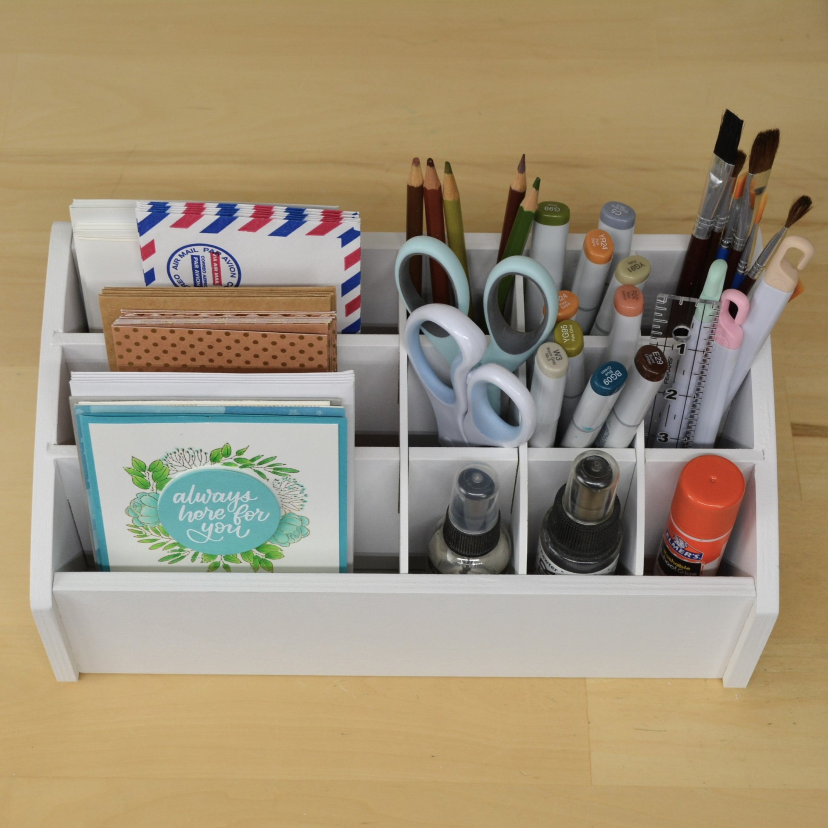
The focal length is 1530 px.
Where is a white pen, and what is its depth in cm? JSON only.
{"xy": [769, 306], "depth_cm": 63.5}
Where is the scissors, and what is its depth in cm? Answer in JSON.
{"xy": [498, 325], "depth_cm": 64.7}
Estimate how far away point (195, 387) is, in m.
0.632
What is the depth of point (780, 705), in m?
0.673
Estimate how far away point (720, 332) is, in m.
0.645
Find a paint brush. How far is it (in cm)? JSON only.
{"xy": [707, 212], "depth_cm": 66.2}
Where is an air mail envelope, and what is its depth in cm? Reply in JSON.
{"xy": [255, 251], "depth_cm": 66.8}
